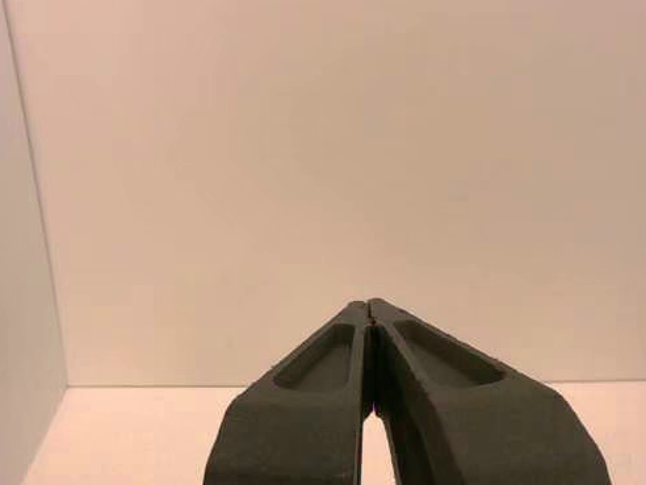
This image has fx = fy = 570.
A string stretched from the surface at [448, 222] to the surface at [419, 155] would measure 7.5 centimeters.
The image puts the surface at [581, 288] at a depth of 57.9 centimeters.
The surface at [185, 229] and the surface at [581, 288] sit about 40.0 centimeters from each other.
